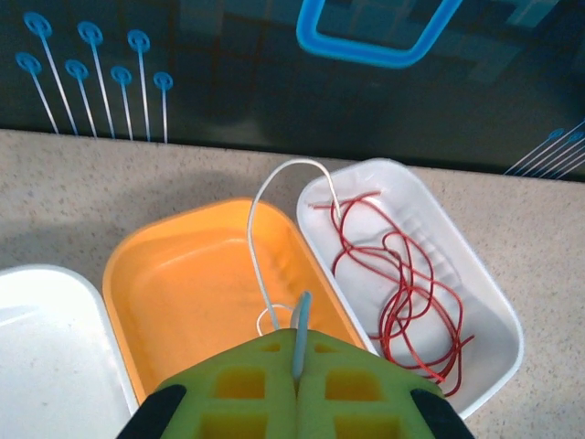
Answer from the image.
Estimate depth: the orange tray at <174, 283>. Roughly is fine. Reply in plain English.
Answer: In this image, the depth of the orange tray at <174, 283> is roughly 33cm.
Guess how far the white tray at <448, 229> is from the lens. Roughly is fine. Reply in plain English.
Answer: By my estimate, the white tray at <448, 229> is 38cm from the camera.
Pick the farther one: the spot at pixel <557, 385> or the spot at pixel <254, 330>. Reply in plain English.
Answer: Between the spot at pixel <557, 385> and the spot at pixel <254, 330>, the more distant from the lens is the spot at pixel <557, 385>.
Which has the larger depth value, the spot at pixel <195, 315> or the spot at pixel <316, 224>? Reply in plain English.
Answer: Comparing the spot at pixel <195, 315> with the spot at pixel <316, 224>, the object at greater depth is the spot at pixel <316, 224>.
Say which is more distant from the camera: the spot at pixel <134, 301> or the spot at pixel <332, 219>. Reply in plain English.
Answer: Ranking the spot at pixel <134, 301> and the spot at pixel <332, 219> by depth, the farther comes out as the spot at pixel <332, 219>.
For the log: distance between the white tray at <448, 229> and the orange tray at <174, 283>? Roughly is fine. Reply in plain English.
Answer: From the white tray at <448, 229> to the orange tray at <174, 283> it is 29cm.
